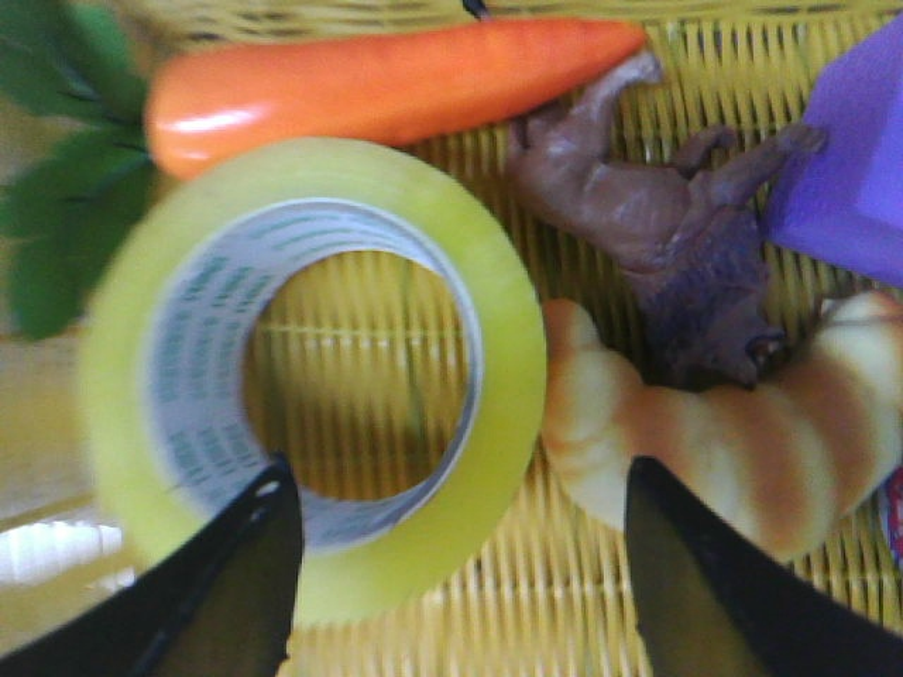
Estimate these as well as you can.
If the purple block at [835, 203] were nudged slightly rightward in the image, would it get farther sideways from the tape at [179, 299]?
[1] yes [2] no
[1]
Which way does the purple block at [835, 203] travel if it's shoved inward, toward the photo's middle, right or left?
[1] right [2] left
[2]
